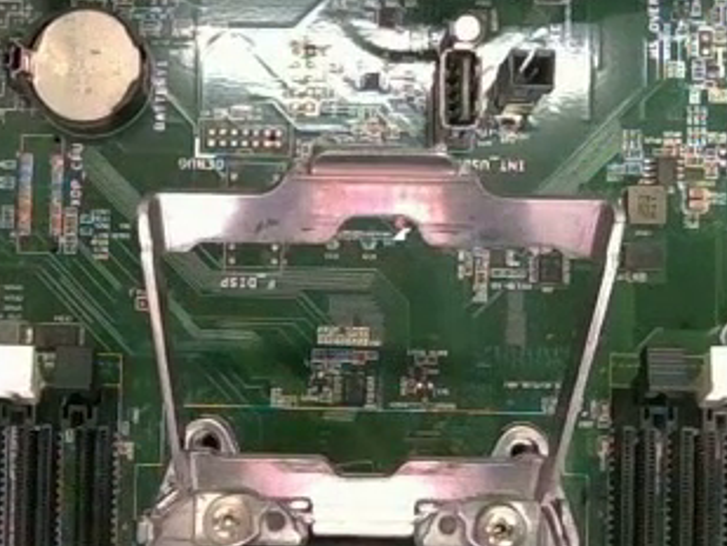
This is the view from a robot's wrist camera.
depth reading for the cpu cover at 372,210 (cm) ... 17
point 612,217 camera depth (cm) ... 17
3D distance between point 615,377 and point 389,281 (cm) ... 4
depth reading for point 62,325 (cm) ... 16
